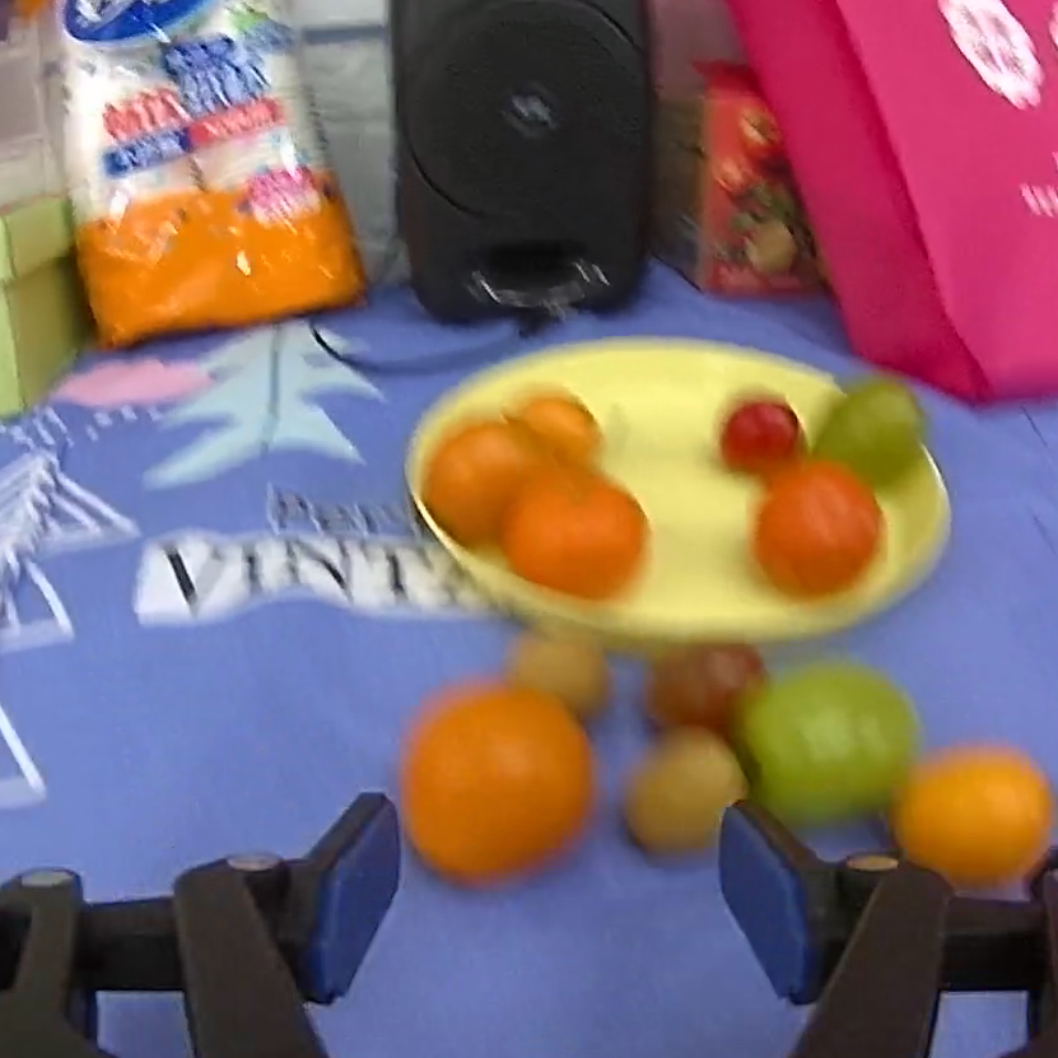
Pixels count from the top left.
If you rotated the image a full 360 degrees, which side of the green tomato near column 828, row 739 would the large round orange near column 495, row 768 be on, right or left? left
To close the gap between the large round orange near column 495, row 768 and the green tomato near column 828, row 739 by moving only the green tomato near column 828, row 739, which way should the arm slide it in the image, left or right? left
